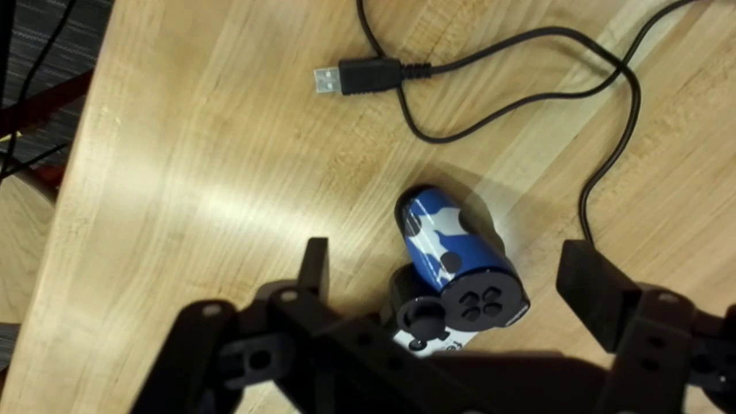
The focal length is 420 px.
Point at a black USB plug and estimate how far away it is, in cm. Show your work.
Location: (361, 75)
Endpoints: (315, 79), (430, 71)
Size in the image = √((430 − 315)² + (79 − 71)²) = 115 px
Real size ≈ 5.6 cm
Distance = focal length × real size ÷ size in the image = 420 × 5.6 ÷ 115 = 20.5 cm
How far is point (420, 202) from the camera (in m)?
0.230
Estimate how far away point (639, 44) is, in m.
0.205
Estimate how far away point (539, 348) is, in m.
0.304
